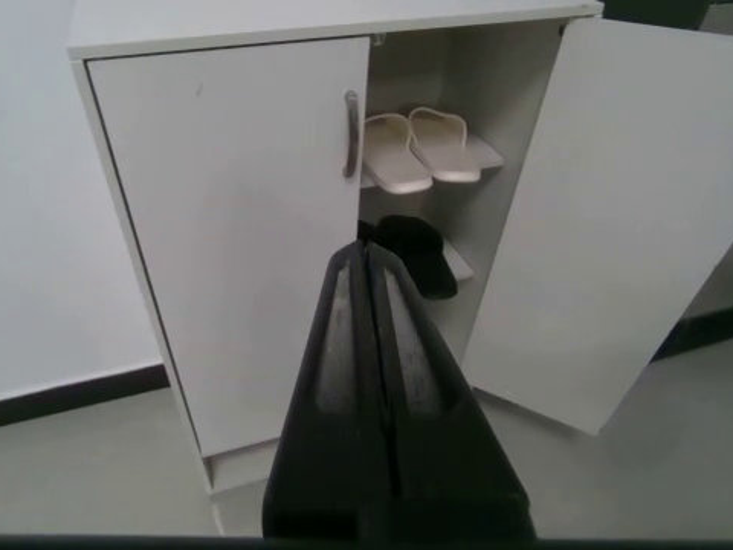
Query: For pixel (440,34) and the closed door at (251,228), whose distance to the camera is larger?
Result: Pixel (440,34) sits farther back.
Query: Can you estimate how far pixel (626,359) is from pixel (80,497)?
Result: I get 38 in.
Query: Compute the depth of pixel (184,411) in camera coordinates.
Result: Approximately 27 in.
